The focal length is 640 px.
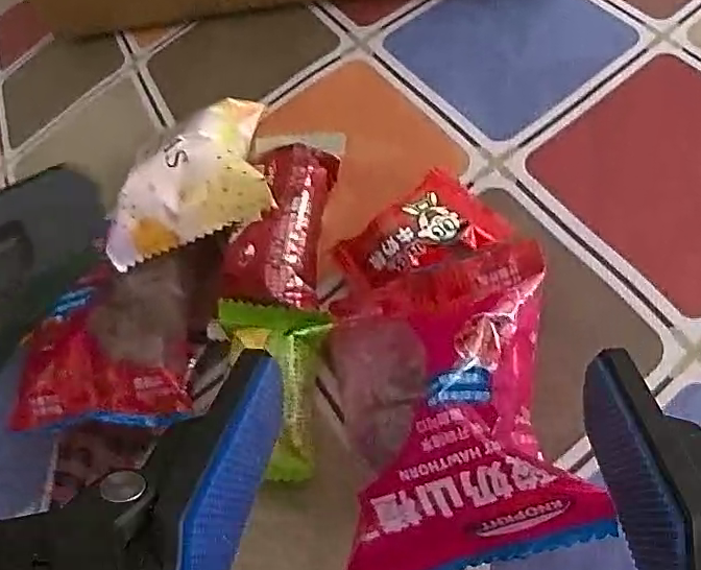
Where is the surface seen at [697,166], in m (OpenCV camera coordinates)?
(0.095, -0.031, 0.157)

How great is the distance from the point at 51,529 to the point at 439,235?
11.2cm

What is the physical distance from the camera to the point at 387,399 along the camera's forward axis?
135 mm

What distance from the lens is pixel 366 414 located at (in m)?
0.14

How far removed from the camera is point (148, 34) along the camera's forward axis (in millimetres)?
263

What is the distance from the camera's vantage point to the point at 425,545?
11.8cm

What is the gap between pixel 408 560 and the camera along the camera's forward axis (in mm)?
119

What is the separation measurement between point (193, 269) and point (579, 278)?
10.5 cm

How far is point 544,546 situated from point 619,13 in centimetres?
17.1

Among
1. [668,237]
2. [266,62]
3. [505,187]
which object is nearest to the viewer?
[668,237]

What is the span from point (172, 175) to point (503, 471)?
0.365ft

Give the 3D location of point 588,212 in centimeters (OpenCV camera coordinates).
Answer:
(6.3, -1.8, 16.2)

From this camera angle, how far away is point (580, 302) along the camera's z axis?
15.2 cm

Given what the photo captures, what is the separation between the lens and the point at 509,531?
0.375 feet

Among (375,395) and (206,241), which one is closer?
(375,395)

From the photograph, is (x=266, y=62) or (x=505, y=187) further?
(x=266, y=62)

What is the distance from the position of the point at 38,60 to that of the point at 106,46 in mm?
50

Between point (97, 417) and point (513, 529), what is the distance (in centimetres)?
10.3

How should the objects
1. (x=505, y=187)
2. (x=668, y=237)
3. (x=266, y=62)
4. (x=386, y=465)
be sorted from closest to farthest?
1. (x=386, y=465)
2. (x=668, y=237)
3. (x=505, y=187)
4. (x=266, y=62)

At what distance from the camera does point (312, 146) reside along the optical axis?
180mm

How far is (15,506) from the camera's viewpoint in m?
0.17

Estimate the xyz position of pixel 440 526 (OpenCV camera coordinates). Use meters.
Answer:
(0.016, 0.047, 0.118)
